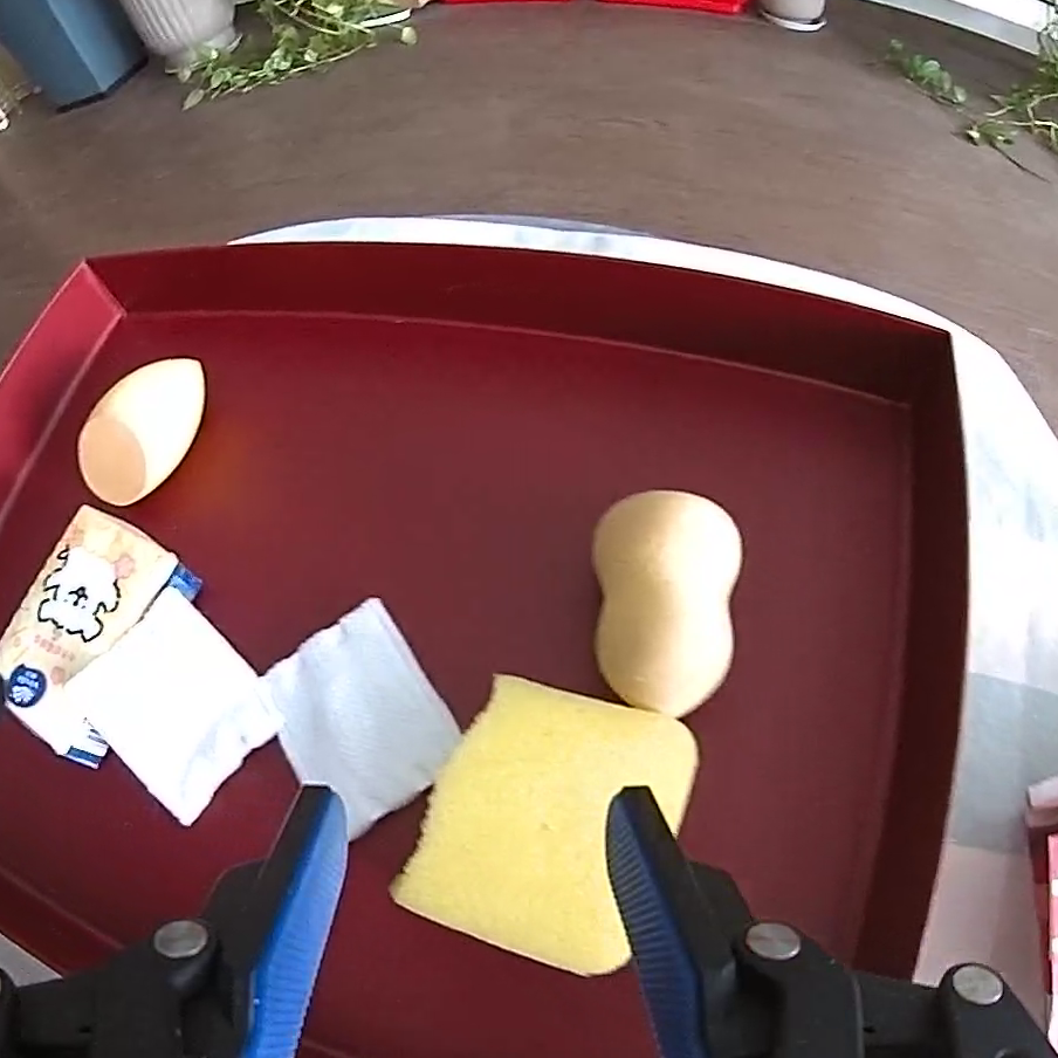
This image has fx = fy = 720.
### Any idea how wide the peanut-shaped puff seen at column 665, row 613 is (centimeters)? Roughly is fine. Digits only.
3

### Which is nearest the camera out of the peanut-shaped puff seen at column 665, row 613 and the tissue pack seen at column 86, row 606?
peanut-shaped puff

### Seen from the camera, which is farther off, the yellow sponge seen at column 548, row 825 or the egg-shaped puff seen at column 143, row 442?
egg-shaped puff

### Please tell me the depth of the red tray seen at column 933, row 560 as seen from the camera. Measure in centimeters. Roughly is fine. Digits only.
18

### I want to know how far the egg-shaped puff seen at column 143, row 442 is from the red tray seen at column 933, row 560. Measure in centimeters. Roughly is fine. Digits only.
26

